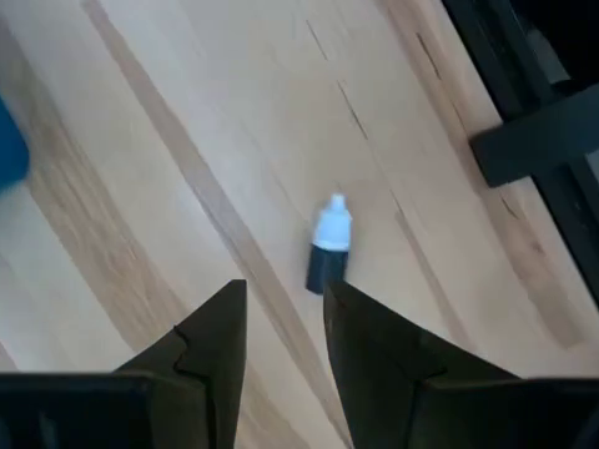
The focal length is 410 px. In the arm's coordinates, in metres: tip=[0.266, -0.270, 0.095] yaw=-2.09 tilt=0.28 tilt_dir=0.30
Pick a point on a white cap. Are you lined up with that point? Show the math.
White cap: at (330, 243)
Where the gripper would land: (311, 239)
Gap right in the image ~ 0.009 m
Gap up in the image ~ -0.001 m
Image right, in the arm's axes = (cos(yaw), sin(yaw)) = (cos(-2.09), sin(-2.09)) = (-0.496, -0.868)
Image up, in the arm's axes = (-sin(yaw), cos(yaw)) = (0.868, -0.496)
Move = gap right * image right + gap up * image up = 0.009 * (-0.496, -0.868) + (-0.001) * (0.868, -0.496) = (-0.005, -0.007) m
Target = tip + move = (0.266, -0.270) + (-0.005, -0.007) = (0.261, -0.277) m
Distance to move = sqrt((-0.005)**2 + (-0.007)**2) = 0.009 m
Lined up (within 0.02 m)? 0.009 < 0.02, so yes
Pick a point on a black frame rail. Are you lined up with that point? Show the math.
Black frame rail: at (548, 125)
Where the gripper would land: (311, 239)
Gap right in the image ~ 0.098 m
Gap up in the image ~ 0.052 m
Image right, in the arm's axes = (cos(yaw), sin(yaw)) = (cos(-2.09), sin(-2.09)) = (-0.496, -0.868)
Image up, in the arm's axes = (-sin(yaw), cos(yaw)) = (0.868, -0.496)
Move = gap right * image right + gap up * image up = 0.098 * (-0.496, -0.868) + 0.052 * (0.868, -0.496) = (-0.003, -0.111) m
Target = tip + move = (0.266, -0.270) + (-0.003, -0.111) = (0.263, -0.381) m
Distance to move = sqrt((-0.003)**2 + (-0.111)**2) = 0.111 m
Lined up (within 0.02 m)? 0.111 >= 0.02, so no
